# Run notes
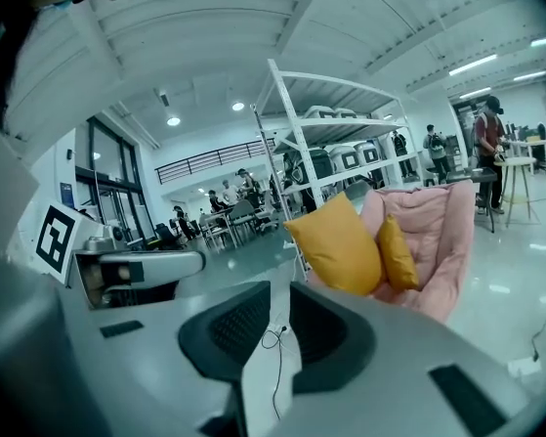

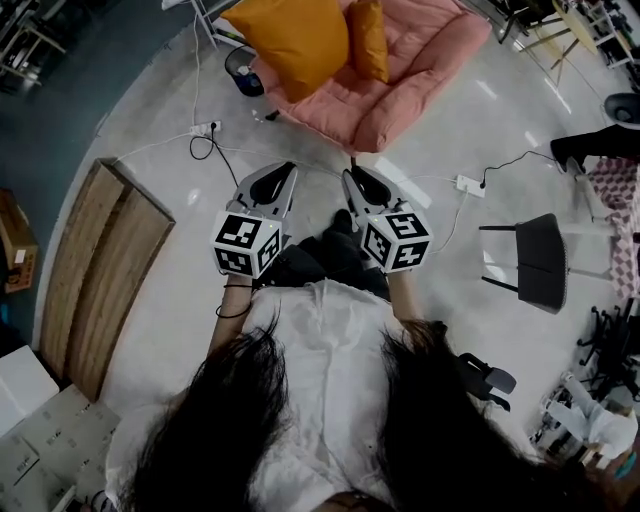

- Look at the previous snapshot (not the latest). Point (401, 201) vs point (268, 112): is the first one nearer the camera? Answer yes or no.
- yes
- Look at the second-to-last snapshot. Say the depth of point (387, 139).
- 70.8 inches
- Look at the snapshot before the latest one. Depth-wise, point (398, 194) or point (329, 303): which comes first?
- point (329, 303)
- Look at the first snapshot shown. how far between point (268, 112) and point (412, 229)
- 59.5 inches
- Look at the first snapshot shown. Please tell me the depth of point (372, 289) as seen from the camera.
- 21.7 inches
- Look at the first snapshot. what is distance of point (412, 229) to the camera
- 22.1 inches
